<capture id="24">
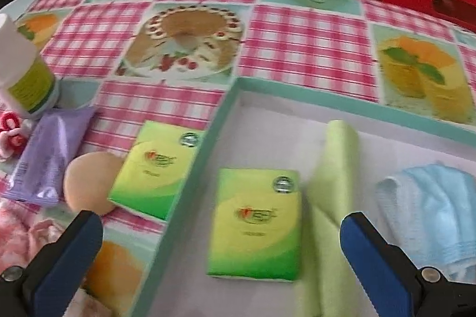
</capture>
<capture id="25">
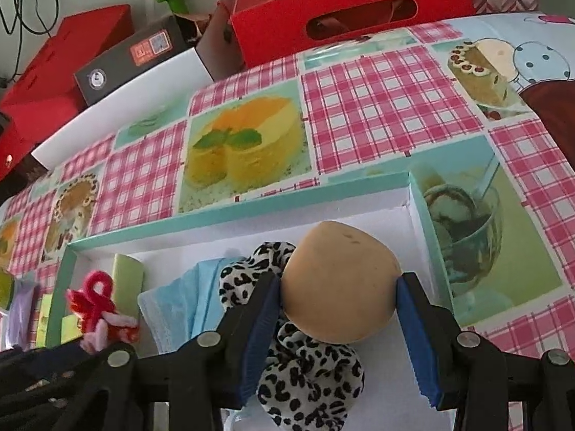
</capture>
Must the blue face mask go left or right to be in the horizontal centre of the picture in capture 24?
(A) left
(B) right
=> A
